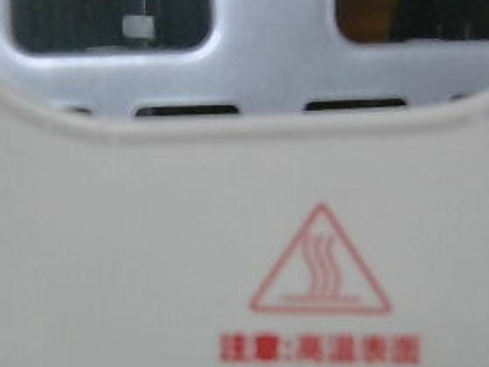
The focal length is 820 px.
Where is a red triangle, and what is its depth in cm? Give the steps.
Location: (319, 276)
Endpoints: (321, 204), (321, 313)
Size in the image = 313 - 204 = 109 px
Actual size: about 1.4 cm
Depth = focal length * actual size / size in the image = 820 * 1.4 / 109 = 10.5 cm
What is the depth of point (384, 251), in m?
0.10
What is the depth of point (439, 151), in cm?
10.4
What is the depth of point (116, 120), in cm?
10.3
